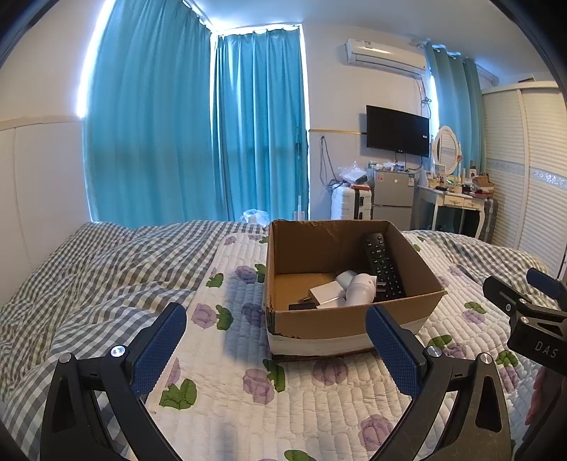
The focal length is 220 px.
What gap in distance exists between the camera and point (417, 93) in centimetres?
153.6

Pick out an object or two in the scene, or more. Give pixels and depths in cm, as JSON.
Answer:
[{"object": "quilt", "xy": [319, 408], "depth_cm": 18.8}, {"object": "open cardboard box", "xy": [340, 319], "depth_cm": 20.0}, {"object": "flat white box", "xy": [328, 292], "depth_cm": 32.8}, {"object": "black remote", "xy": [382, 266], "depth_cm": 32.5}]

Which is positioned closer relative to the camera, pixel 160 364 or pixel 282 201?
pixel 160 364

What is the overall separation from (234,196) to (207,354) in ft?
7.038

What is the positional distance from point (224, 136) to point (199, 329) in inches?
85.71

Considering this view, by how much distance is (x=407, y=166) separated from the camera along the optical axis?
6.054 ft

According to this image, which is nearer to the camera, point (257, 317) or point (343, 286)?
point (257, 317)

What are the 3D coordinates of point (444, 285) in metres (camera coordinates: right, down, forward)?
(0.341, 0.087, 0.336)

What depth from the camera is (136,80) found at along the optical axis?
2.557 ft

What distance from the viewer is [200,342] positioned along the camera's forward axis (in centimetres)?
22.6

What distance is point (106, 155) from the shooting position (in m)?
0.754

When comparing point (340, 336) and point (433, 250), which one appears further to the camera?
point (433, 250)

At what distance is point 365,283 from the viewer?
29.0 centimetres

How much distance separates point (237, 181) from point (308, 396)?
86.12 inches

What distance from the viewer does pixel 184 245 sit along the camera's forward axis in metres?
0.448

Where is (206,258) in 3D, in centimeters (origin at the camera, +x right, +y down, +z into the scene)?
(-13.5, 3.2, 40.9)

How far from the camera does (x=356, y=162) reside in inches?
75.80

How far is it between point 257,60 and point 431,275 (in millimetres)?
2483
